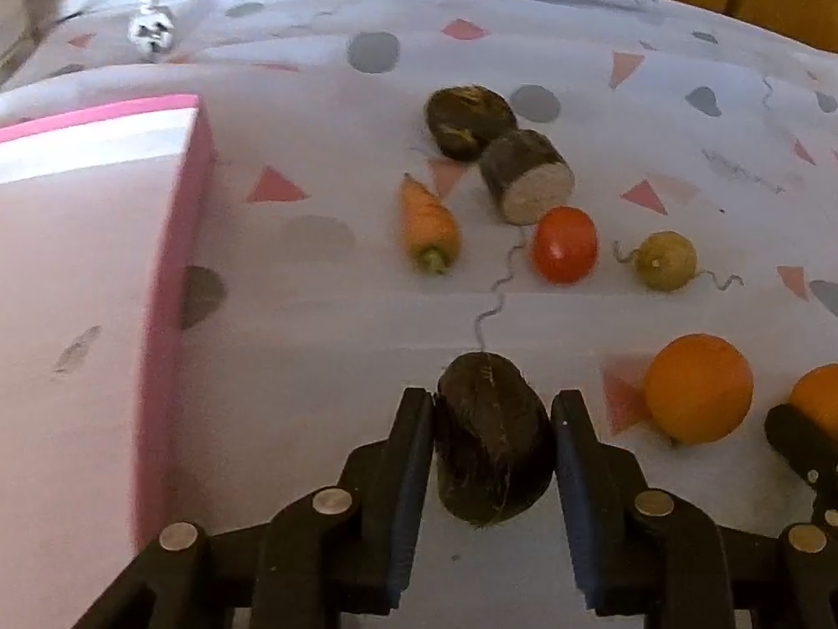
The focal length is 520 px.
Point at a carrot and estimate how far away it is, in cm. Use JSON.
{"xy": [429, 224], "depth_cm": 19.1}
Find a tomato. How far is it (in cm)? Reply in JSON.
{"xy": [563, 244], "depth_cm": 19.4}
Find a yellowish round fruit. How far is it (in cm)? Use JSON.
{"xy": [666, 260], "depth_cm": 20.4}
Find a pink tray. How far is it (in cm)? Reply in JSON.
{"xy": [64, 284], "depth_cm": 15.0}
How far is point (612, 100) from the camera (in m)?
0.309
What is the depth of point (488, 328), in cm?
18.3
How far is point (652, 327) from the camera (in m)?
0.201
